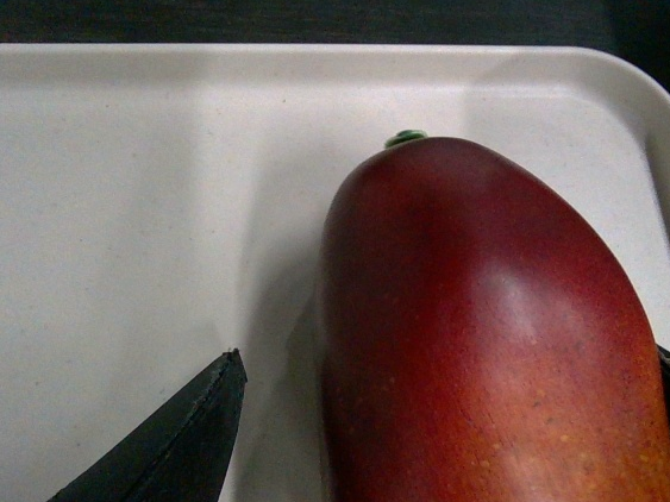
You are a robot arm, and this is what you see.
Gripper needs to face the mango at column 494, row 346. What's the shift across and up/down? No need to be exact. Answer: Shift 6 mm right and 23 mm up.
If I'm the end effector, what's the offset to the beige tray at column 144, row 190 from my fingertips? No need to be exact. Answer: The fingertips need to go 75 mm left, 18 mm up and 45 mm forward.
